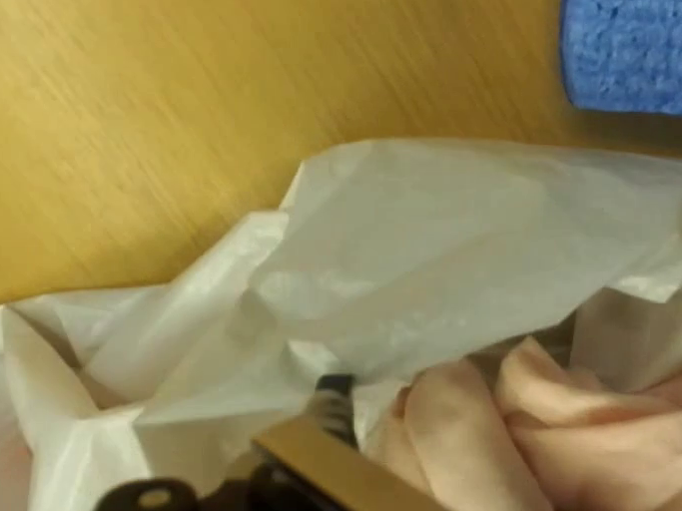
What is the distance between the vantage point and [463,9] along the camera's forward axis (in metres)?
0.231

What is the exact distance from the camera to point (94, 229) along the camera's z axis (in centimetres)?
30.9

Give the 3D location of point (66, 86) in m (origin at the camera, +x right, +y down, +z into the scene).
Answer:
(-0.101, -0.062, 0.287)

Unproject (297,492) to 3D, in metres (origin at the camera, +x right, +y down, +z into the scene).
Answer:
(-0.006, 0.035, 0.106)

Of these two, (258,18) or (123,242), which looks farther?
(123,242)

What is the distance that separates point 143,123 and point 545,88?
0.481ft

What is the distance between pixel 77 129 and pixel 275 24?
92 millimetres

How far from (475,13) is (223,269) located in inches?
4.88

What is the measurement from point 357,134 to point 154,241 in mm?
98

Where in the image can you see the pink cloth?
(619, 466)

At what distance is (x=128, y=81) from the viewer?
0.913ft

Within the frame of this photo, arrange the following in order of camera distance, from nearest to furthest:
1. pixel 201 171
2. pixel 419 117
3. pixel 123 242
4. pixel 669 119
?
pixel 669 119 → pixel 419 117 → pixel 201 171 → pixel 123 242

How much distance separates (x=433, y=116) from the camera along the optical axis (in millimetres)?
246

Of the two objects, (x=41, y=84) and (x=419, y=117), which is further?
(x=41, y=84)

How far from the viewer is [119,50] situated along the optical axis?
275 millimetres

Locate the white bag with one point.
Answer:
(491, 226)

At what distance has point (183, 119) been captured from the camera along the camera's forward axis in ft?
0.909

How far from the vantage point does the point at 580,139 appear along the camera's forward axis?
23.4 cm

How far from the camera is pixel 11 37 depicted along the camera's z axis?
287mm
